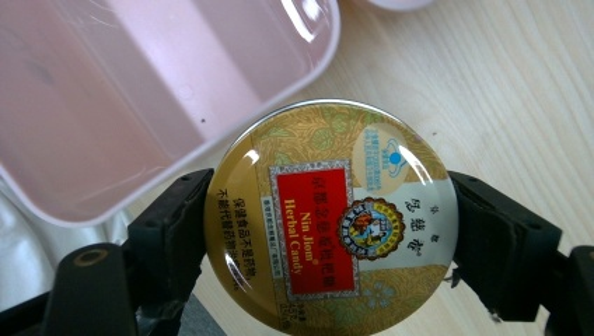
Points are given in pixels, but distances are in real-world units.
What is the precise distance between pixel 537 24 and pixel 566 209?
0.16 m

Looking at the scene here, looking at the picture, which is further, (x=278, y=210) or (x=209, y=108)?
(x=209, y=108)

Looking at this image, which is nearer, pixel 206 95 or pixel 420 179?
pixel 420 179

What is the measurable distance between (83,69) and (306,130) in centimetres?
25.6

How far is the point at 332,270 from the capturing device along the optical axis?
0.07 meters

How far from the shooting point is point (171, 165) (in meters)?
0.25

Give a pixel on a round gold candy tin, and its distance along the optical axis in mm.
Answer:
[329, 210], 71 mm

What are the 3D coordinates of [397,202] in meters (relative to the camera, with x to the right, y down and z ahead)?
(0.023, 0.008, 0.071)

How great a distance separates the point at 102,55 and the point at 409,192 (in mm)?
268

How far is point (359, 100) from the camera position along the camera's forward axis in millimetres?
247

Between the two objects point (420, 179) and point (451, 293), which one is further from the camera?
point (451, 293)

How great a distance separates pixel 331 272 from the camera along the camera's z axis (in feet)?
0.24

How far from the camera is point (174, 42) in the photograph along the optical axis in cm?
24.1

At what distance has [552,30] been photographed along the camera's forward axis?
0.776 ft

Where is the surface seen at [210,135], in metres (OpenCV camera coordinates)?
(-0.069, -0.026, 0.246)

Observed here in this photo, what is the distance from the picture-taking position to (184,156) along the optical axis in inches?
9.84

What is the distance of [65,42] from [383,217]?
288mm

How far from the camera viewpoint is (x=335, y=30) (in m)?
0.24
